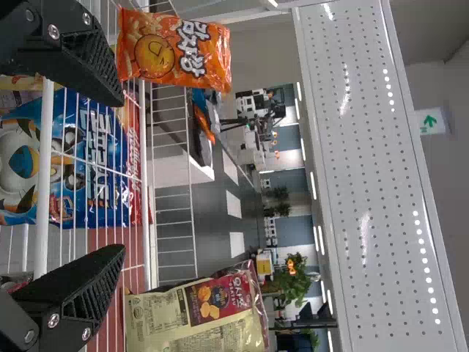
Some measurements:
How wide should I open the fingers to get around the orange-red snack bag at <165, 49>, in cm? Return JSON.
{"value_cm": 12.9}
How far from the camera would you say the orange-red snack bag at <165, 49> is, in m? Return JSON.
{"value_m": 0.538}
